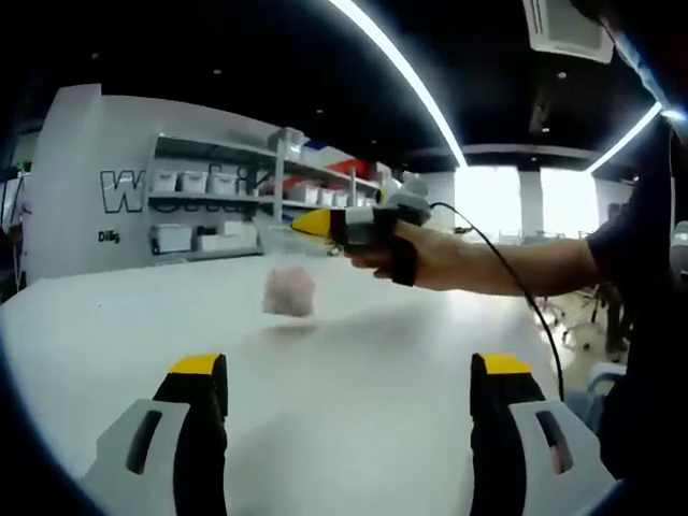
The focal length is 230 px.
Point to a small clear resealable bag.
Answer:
(288,290)

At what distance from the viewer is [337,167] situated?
4.02 meters

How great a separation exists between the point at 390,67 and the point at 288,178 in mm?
2201

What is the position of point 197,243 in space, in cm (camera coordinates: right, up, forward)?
(-168.5, 17.1, 210.6)

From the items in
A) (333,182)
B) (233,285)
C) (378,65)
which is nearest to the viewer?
(233,285)

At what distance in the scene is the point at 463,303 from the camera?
0.39 meters

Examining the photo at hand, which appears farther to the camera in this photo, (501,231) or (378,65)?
(501,231)

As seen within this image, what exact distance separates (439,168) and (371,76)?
128.61 inches

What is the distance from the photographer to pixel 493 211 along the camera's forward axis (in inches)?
168.55

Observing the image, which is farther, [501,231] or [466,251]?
[501,231]

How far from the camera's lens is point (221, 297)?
0.42 meters

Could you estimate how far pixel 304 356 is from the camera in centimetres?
22.6

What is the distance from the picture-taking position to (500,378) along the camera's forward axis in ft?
0.21

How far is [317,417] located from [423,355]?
138mm

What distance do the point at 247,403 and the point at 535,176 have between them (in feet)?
18.95

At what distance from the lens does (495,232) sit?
4.29 meters

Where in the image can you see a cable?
(511,269)

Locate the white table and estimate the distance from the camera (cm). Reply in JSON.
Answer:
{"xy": [355, 366], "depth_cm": 20.9}

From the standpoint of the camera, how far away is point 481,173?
435.9 centimetres

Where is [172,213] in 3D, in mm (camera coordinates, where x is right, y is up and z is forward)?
(-2056, 530, 2011)
